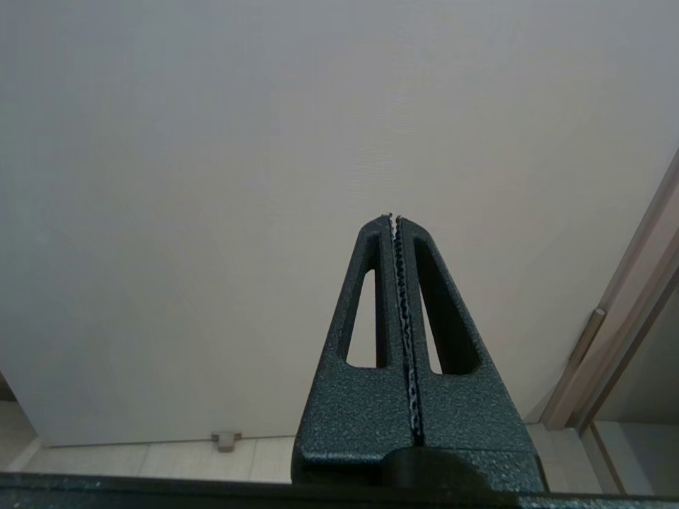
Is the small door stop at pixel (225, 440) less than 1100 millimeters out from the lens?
yes
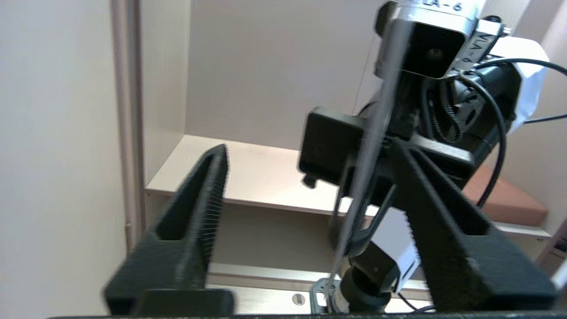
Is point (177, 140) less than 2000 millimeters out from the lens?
yes
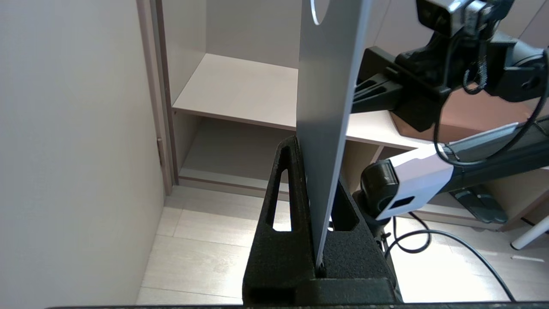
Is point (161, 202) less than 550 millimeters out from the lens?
no
